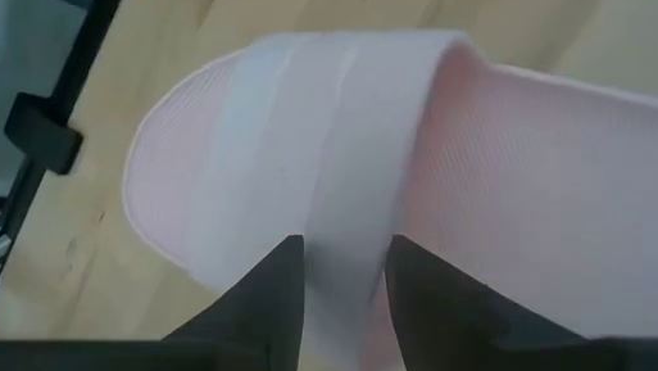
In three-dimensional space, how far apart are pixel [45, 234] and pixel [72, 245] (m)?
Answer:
about 0.022 meters
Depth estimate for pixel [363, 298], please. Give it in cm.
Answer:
about 10.6 centimeters
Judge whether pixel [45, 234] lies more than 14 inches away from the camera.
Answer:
no
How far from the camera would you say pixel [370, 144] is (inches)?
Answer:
about 4.1 inches
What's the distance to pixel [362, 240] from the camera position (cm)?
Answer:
about 10.5 centimeters
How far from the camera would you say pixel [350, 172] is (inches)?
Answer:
about 4.2 inches
